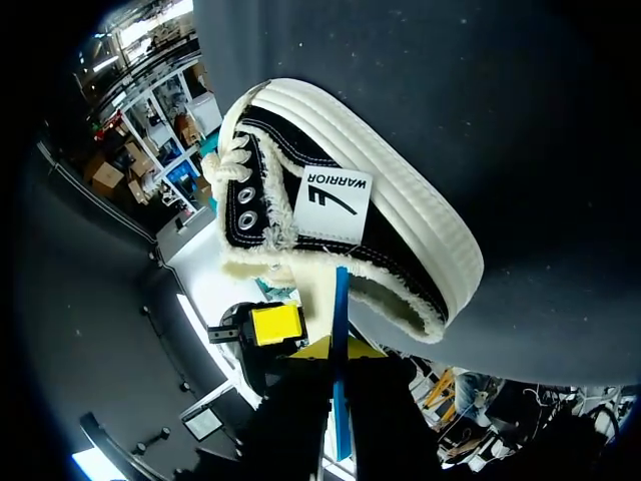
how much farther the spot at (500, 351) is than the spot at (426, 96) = 0.055 m
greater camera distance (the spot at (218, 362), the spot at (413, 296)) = The spot at (218, 362)
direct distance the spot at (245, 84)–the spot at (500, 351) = 0.393 m
